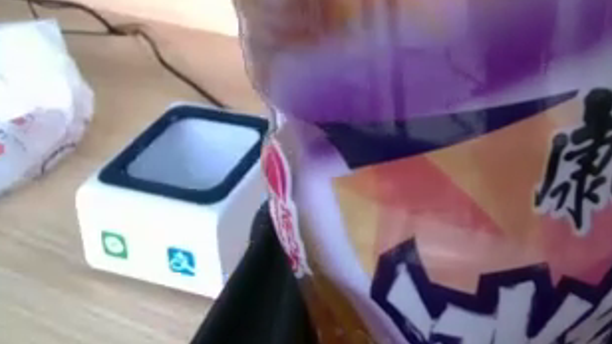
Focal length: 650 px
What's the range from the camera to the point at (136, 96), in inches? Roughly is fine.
Its depth is about 26 inches.
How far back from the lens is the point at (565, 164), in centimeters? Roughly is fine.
It's 6 centimeters away.
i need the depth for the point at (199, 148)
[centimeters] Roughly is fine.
The camera is 42 centimeters from the point at (199, 148).
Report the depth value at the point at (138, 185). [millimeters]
Close to 394 millimeters.
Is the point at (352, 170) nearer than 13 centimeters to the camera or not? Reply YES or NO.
YES
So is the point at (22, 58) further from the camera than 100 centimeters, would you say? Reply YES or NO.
NO
